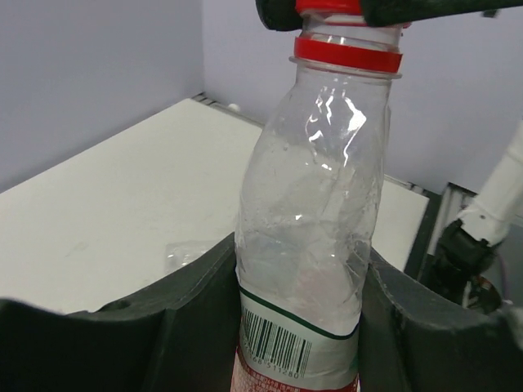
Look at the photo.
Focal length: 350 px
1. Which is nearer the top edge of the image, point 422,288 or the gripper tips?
The gripper tips
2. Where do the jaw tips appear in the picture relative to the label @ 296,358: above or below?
Above
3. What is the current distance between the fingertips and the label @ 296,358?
56 mm
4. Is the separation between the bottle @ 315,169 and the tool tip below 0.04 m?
No
